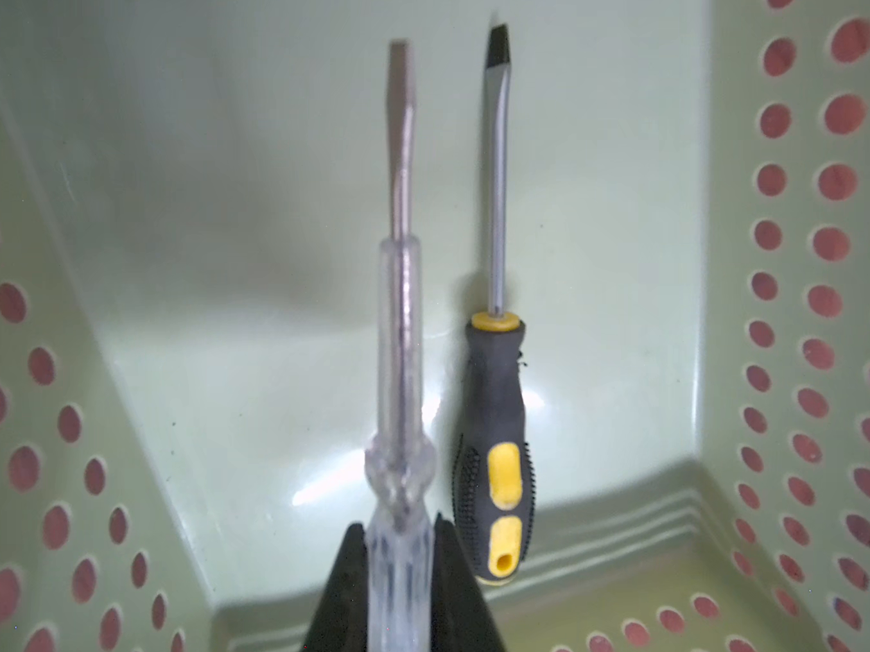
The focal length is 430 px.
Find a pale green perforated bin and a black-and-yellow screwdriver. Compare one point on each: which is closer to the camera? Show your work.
Pale green perforated bin: pixel (93, 159), depth ≈ 11.3 cm
Black-and-yellow screwdriver: pixel (491, 480), depth ≈ 13.6 cm
Compare the depths: 11.3 < 13.6
Closer to the camera: pale green perforated bin
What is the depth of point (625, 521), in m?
0.178
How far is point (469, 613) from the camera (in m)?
0.065
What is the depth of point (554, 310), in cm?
14.7
